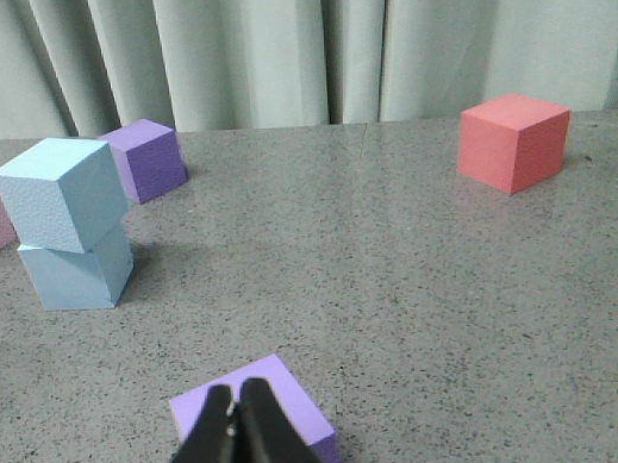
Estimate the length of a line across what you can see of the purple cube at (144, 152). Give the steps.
Physical span ~ 7.9 cm
Edge pixels: (132, 124), (163, 193)
Span in pixels = sqrt((163 - 132)**2 + (193 - 124)**2) = 76 px
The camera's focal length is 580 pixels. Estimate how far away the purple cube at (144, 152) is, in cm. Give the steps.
Distance from the camera = focal length * physical span / span in pixels = 580 * 7.9 / 76 = 60.3 cm
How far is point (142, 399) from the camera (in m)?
0.379
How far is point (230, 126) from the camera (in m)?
0.765
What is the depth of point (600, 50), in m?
0.596
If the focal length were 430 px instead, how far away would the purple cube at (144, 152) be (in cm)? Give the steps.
Distance from the camera = focal length * physical span / span in pixels = 430 * 7.9 / 76 = 44.7 cm
